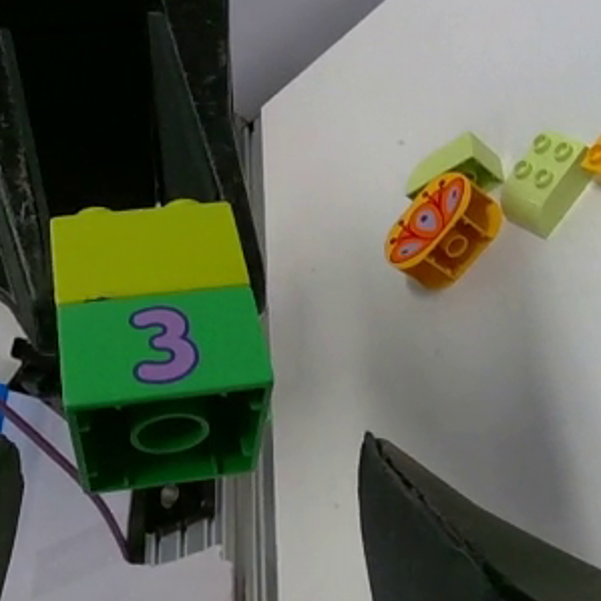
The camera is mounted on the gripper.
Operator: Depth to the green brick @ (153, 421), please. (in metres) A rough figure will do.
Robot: About 0.13 metres from the camera.
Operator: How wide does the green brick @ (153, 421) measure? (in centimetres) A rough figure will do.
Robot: It measures about 3 centimetres.
